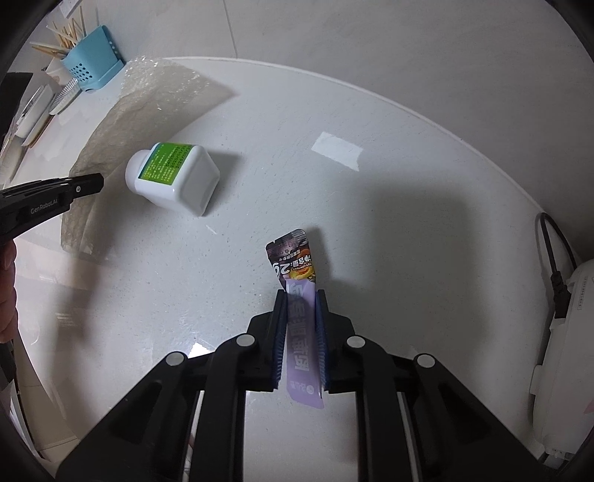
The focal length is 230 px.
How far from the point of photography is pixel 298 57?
7.08 inches

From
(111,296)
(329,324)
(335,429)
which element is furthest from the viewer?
(111,296)

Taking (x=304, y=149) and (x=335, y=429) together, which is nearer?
(x=335, y=429)

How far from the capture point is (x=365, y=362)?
6.1cm

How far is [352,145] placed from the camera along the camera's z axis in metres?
0.169

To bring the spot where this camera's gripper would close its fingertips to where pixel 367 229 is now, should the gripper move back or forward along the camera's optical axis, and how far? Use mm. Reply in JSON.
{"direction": "forward", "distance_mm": 22}

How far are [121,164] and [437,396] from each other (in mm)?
290

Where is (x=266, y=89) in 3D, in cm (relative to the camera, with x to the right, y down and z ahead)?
(-3.6, -15.1, 18.8)

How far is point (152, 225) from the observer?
15.6cm

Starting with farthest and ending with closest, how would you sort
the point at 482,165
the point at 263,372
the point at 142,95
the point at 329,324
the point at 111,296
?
the point at 142,95
the point at 482,165
the point at 111,296
the point at 329,324
the point at 263,372

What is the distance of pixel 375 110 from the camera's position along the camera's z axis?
0.586 feet

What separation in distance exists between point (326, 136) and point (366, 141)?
1.28 inches

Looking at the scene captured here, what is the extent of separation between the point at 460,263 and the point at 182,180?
20.0 centimetres

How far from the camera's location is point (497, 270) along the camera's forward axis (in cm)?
14.1

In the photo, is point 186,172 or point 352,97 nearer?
point 186,172

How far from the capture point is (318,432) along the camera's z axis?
0.382 feet

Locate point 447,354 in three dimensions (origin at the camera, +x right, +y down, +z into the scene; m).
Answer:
(0.106, 0.083, 0.128)

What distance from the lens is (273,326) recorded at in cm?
8.2

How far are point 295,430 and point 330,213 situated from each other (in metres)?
0.156

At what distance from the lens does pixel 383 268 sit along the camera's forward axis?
145 mm

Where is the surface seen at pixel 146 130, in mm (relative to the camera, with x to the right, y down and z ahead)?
(-169, -120, 183)

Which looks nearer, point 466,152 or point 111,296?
point 111,296

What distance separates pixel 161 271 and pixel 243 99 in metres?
0.171

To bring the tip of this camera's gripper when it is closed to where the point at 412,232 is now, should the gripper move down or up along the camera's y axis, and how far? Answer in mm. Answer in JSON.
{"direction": "up", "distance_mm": 43}

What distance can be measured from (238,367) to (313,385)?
6.0cm

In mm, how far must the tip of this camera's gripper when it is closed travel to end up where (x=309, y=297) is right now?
18

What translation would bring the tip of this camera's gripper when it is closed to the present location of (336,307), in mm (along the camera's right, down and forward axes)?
(20, 5, 10)
